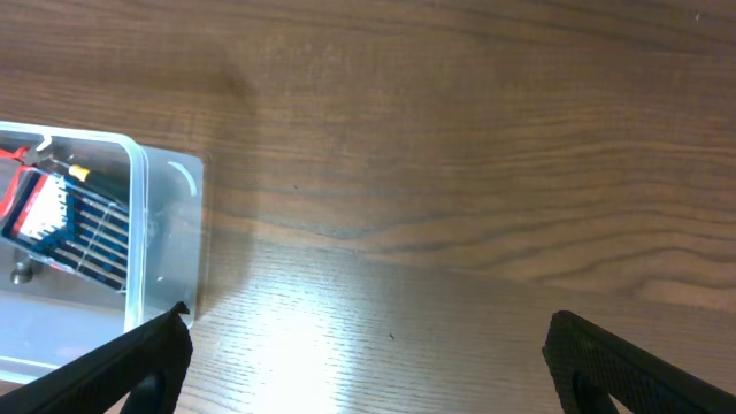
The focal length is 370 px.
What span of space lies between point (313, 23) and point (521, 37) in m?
0.170

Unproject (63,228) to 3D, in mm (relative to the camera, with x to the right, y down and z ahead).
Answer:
(-276, 21, 339)

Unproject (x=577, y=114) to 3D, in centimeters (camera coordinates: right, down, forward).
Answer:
(16.8, -7.1, 29.1)

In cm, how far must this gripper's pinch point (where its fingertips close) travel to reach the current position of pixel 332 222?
23.4

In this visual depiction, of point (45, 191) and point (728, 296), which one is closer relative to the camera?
point (728, 296)

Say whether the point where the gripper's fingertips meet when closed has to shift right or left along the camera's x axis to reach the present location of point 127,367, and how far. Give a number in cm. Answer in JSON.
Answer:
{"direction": "left", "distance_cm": 4.7}

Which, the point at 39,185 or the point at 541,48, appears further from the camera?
the point at 39,185

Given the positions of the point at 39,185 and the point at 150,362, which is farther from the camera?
the point at 39,185

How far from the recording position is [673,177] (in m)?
0.285

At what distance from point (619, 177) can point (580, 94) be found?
7.2 cm

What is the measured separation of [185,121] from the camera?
33.9 cm

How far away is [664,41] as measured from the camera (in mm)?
278

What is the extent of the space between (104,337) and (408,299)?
30.6cm

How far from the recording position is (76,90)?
1.159 ft

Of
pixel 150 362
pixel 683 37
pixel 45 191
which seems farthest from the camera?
pixel 45 191

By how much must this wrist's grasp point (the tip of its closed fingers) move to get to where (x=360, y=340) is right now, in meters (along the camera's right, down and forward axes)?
(-0.003, 0.086, 0.237)

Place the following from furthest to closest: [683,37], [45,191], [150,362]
[45,191]
[683,37]
[150,362]

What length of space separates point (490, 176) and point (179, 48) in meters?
0.296

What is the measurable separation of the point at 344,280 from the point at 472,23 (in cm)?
23.8

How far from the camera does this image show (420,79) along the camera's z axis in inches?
12.07

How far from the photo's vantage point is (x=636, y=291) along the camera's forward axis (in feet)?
0.967

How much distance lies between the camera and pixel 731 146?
0.277 metres

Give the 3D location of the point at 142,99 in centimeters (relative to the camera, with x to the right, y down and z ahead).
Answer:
(-20.7, -9.8, 34.4)

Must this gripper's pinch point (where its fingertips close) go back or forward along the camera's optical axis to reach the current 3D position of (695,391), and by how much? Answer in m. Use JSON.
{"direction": "back", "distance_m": 0.035}

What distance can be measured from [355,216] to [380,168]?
0.046m

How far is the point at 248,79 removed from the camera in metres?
0.328

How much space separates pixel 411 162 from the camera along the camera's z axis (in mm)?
313
